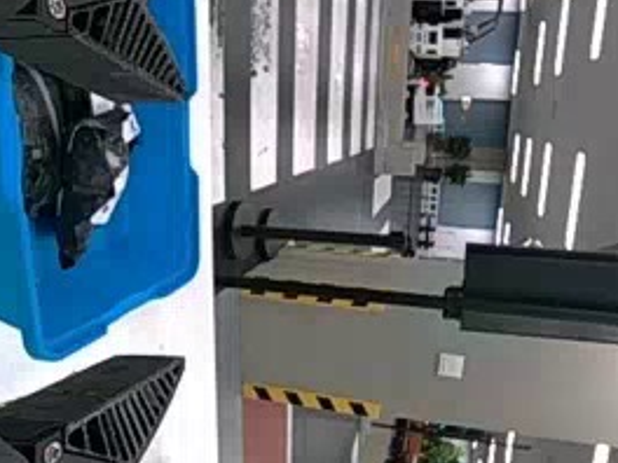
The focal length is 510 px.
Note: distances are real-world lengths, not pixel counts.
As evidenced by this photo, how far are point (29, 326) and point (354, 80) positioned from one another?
5.063 metres

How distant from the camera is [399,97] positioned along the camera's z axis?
25.415ft

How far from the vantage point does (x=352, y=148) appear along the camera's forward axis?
5.372 metres

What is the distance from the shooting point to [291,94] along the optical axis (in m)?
3.380

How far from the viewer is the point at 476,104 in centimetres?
1205.9

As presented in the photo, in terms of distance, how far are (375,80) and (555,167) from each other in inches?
129.65

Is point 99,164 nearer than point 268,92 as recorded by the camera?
Yes

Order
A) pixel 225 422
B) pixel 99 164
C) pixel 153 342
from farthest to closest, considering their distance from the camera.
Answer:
pixel 225 422 → pixel 153 342 → pixel 99 164

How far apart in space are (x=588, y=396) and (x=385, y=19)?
5.664 meters

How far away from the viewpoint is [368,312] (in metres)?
2.681

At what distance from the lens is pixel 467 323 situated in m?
1.871

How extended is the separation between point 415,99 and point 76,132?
9537 millimetres

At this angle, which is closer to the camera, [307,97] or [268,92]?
[268,92]

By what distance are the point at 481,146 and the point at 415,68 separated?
3265 mm

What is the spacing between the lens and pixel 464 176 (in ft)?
39.436

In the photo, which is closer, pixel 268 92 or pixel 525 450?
pixel 268 92

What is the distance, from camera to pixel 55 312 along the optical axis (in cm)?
44.8

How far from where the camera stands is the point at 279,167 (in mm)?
3313

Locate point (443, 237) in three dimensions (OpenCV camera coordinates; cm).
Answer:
(334.9, 14.3, 1230.8)

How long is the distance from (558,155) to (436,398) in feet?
20.026

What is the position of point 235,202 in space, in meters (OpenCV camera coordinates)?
(-0.376, -0.154, 2.705)

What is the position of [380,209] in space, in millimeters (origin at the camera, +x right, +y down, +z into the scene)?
(1105, -342, 7700)

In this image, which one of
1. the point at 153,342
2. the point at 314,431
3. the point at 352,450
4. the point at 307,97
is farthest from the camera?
the point at 352,450
